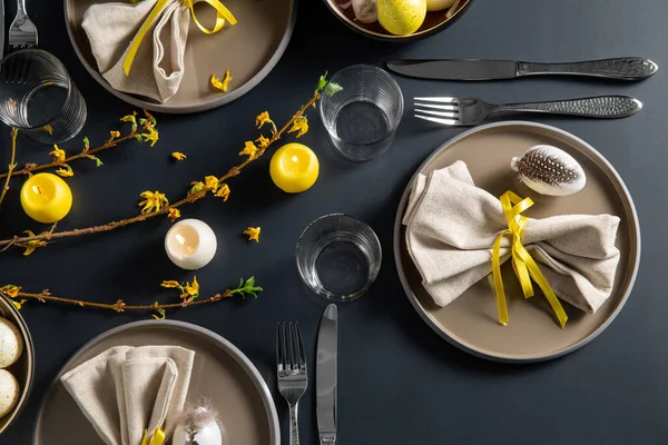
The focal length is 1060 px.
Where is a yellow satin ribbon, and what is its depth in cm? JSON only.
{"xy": [520, 259], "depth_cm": 87.8}
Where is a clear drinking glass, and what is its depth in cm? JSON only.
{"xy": [362, 111], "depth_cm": 95.2}
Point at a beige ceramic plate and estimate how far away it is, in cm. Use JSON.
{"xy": [532, 312], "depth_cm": 89.9}
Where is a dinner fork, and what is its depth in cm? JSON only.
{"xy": [483, 109], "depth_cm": 93.2}
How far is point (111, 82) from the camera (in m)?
0.924
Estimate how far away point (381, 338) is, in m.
0.918
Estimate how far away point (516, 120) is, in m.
0.928
